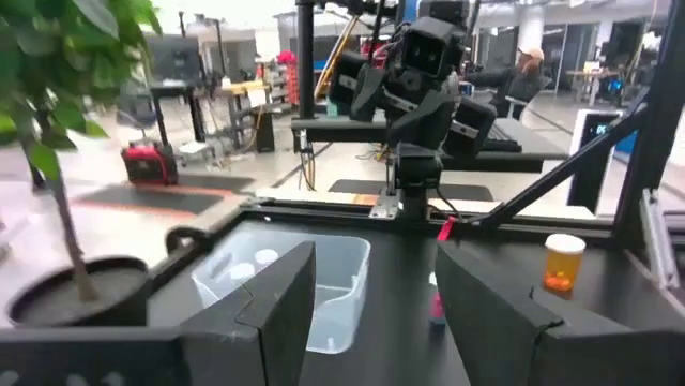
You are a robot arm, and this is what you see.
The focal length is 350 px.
1. Which one is more distant from the lens: the spot at <559, 253> or the spot at <289, 283>?
The spot at <559, 253>.
2. As seen in the photo, which lies farther from the camera: the spot at <253, 136> or the spot at <304, 128>?
The spot at <253, 136>.
3. What's farther from the viewpoint: the spot at <344, 251> or the spot at <421, 243>?
The spot at <421, 243>.
4. What's the camera's distance to the spot at <97, 266>? No need to be exact.
Roughly 16 in.
5. Now find how far the spot at <344, 251> is from the spot at <97, 266>. No need to be exact.
Roughly 12 in.
